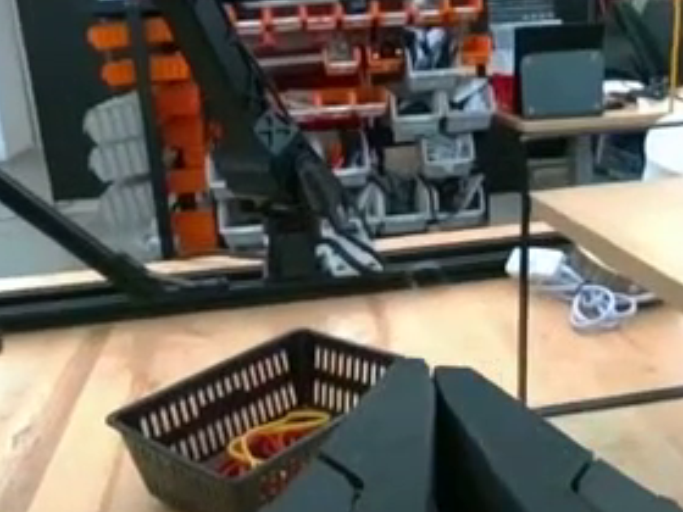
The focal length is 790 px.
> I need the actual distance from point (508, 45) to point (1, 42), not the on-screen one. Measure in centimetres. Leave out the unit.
270.4
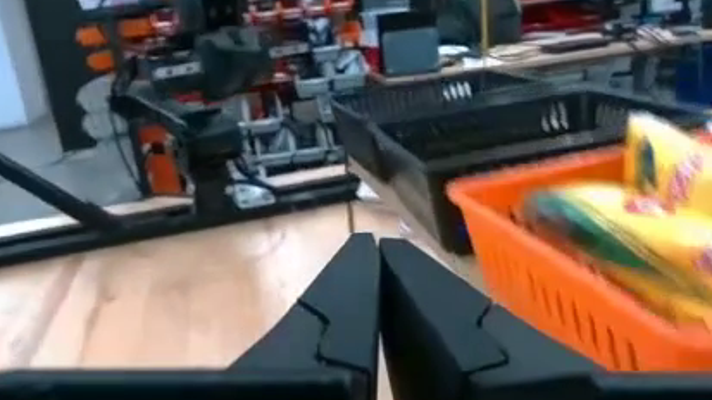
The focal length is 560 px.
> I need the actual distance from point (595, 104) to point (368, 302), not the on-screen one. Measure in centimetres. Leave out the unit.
34.1
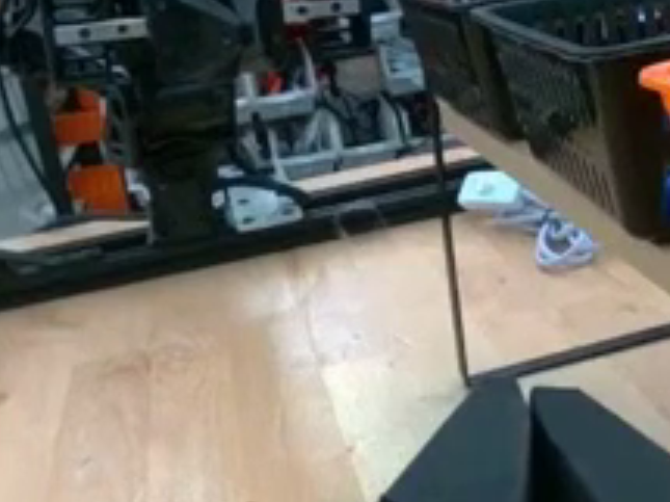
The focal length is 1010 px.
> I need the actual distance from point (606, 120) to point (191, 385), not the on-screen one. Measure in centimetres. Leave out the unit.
38.1
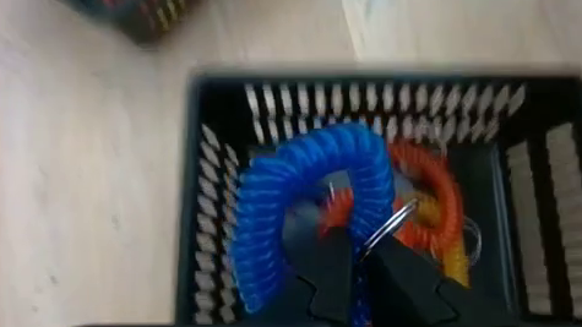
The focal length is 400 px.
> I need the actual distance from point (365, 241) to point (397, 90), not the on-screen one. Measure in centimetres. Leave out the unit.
8.3
